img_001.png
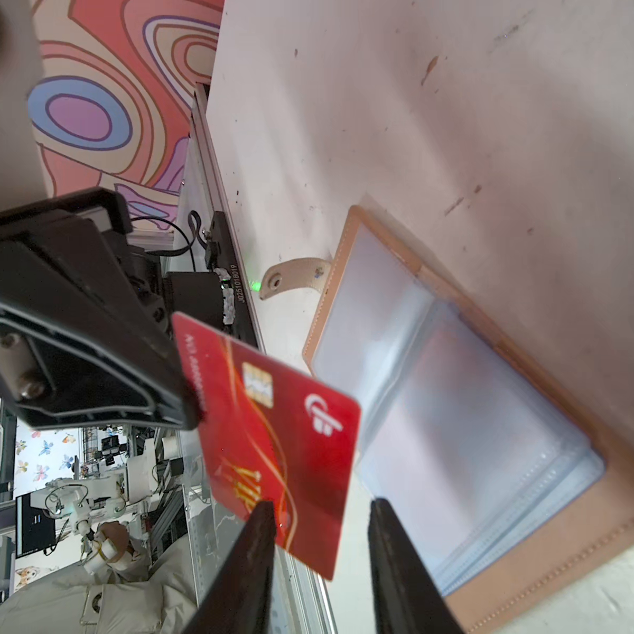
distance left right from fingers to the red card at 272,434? 0.5 in left.
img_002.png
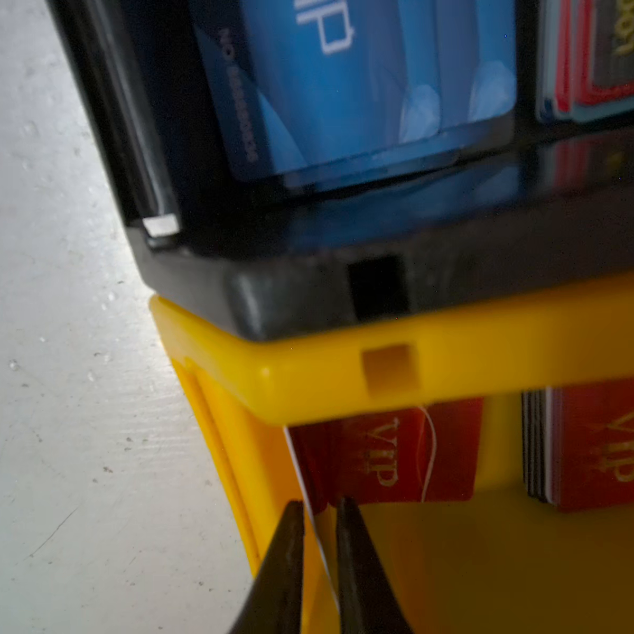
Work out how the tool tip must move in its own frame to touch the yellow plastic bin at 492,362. Should be 0.8 in right, 2.5 in up and 1.1 in back.
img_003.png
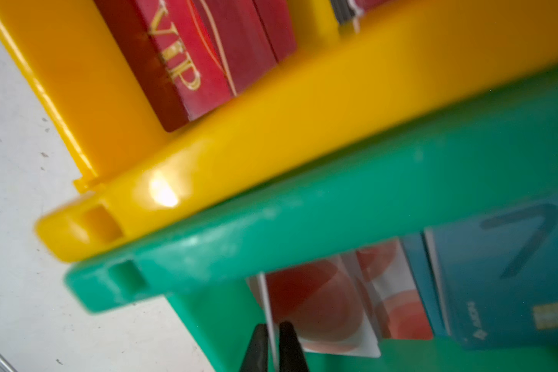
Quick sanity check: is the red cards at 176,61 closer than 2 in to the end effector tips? no
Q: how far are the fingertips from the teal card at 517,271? About 3.4 in from the teal card at 517,271.
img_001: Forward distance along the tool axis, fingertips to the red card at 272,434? 0.4 in along the approach axis.
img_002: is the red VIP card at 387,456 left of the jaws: no
